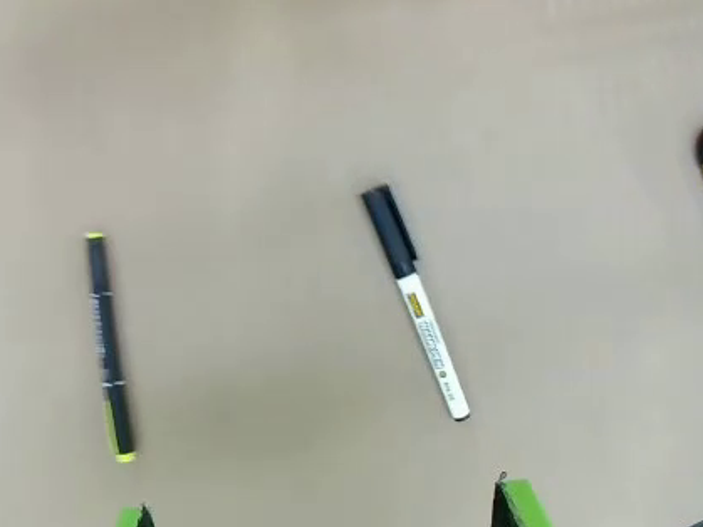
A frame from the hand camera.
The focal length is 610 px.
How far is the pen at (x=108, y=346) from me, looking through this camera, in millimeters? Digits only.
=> 320
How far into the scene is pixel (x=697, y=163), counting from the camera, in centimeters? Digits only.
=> 33.5
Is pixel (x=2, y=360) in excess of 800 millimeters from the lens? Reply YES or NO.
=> NO
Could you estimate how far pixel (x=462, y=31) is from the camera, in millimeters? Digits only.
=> 325
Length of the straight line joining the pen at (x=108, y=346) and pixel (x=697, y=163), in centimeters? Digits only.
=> 37.0
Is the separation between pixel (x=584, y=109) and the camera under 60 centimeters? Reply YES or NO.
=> YES
